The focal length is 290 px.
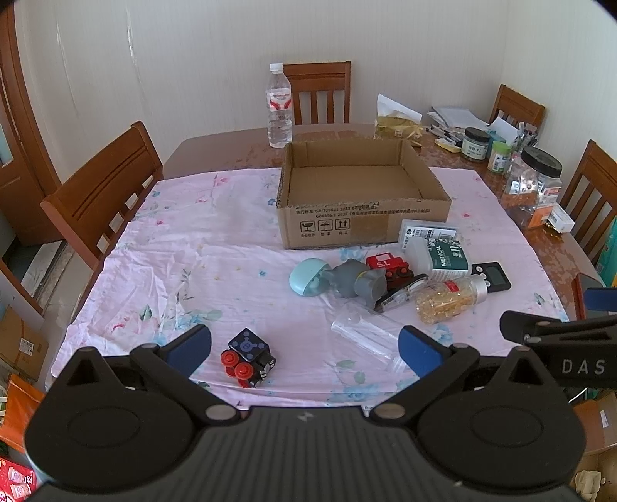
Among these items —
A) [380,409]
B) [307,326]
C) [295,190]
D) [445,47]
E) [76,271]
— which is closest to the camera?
[380,409]

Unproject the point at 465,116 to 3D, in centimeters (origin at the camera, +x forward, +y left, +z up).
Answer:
(120.2, -84.6, 75.3)

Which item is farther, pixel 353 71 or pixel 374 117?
pixel 374 117

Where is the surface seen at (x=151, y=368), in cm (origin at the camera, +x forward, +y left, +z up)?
(7.5, 4.8, -3.4)

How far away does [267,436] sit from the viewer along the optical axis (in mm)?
51

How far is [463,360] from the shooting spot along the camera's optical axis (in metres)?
0.080

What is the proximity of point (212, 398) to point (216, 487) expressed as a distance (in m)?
0.030

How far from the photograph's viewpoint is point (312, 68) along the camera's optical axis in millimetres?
1157

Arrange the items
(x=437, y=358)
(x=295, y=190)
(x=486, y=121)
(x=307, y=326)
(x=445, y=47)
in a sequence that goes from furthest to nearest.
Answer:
(x=486, y=121) > (x=445, y=47) > (x=295, y=190) > (x=307, y=326) > (x=437, y=358)

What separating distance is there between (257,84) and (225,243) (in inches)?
46.60

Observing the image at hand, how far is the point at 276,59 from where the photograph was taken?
115.4cm

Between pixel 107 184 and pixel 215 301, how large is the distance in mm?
459

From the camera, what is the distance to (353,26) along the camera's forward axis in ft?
3.385

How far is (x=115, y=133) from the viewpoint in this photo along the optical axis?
1314 millimetres

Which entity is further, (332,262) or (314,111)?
(314,111)

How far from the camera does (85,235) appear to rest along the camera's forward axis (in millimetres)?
460

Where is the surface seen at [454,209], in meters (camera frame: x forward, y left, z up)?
(0.480, -0.278, 0.093)

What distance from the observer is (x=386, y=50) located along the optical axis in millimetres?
1118

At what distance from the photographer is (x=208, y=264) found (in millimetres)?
407

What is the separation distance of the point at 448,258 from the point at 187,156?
0.684 m

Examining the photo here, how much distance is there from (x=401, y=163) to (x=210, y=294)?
18.37 inches

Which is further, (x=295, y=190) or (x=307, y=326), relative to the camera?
(x=295, y=190)

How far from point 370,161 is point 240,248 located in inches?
13.35
